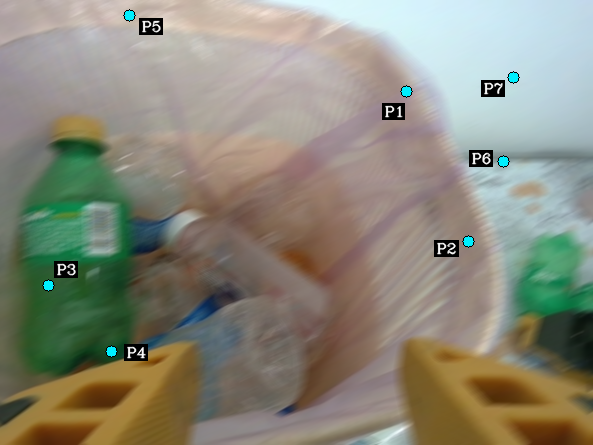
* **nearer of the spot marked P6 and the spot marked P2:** the spot marked P2
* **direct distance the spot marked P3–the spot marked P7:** 71 cm
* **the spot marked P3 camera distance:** 21 cm
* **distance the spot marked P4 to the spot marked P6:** 72 cm
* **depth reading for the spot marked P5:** 22 cm
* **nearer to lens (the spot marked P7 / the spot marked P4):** the spot marked P4
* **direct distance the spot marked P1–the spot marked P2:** 10 cm
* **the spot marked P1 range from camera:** 22 cm
